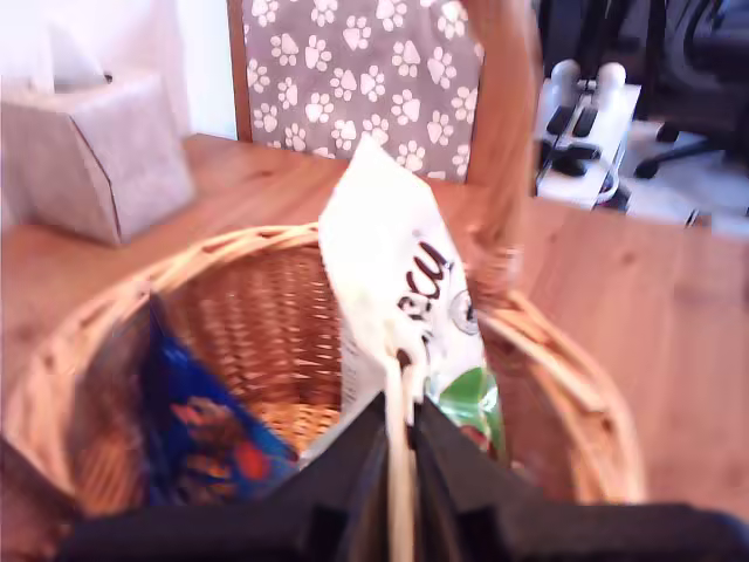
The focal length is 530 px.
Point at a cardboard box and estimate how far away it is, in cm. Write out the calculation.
Location: (95, 157)
Endpoints: (82, 89), (108, 243)
Size in the image = sqrt((108 - 82)^2 + (243 - 89)^2) = 156 px
Actual size ≈ 12.7 cm
Distance = focal length * actual size / size in the image = 530 * 12.7 / 156 = 43.1 cm
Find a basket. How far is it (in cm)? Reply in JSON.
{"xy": [248, 297], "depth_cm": 26.7}
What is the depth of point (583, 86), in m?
1.901
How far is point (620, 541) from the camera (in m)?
0.052
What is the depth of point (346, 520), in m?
0.073
